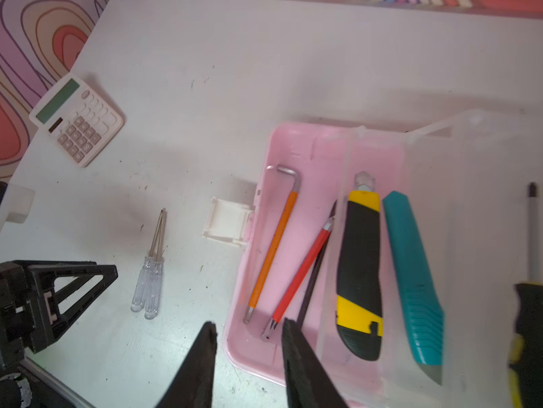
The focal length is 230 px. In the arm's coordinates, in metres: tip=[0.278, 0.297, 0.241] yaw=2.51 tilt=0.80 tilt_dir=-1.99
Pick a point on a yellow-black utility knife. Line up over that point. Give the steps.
Yellow-black utility knife: pixel (358, 320)
Where the gripper would land: (278, 297)
Gap right in the image: about 0.077 m
Gap up in the image: about -0.013 m
Image right, in the arm's axes = (cos(yaw), sin(yaw)) = (cos(2.51), sin(2.51)) = (-0.807, 0.590)
Image up, in the arm's axes = (-sin(yaw), cos(yaw)) = (-0.590, -0.807)
Move = gap right * image right + gap up * image up = 0.077 * (-0.807, 0.590) + (-0.013) * (-0.590, -0.807) = (-0.054, 0.056) m
Target = tip + move = (0.278, 0.297) + (-0.054, 0.056) = (0.224, 0.353) m
Distance to move = sqrt((-0.054)^2 + 0.056^2) = 0.078 m
Lined up to begin with (within 0.02 m)? 0.078 >= 0.02, so no
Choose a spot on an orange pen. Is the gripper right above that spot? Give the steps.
Orange pen: pixel (279, 167)
Where the gripper would land: (278, 297)
Gap right in the image: about 0.012 m
Gap up in the image: about 0.172 m
Image right, in the arm's axes = (cos(yaw), sin(yaw)) = (cos(2.51), sin(2.51)) = (-0.807, 0.590)
Image up, in the arm's axes = (-sin(yaw), cos(yaw)) = (-0.590, -0.807)
Move = gap right * image right + gap up * image up = 0.012 * (-0.807, 0.590) + 0.172 * (-0.590, -0.807) = (-0.111, -0.132) m
Target = tip + move = (0.278, 0.297) + (-0.111, -0.132) = (0.167, 0.165) m
Distance to move = sqrt((-0.111)^2 + (-0.132)^2) = 0.172 m
Lined up (within 0.02 m)? 0.172 >= 0.02, so no
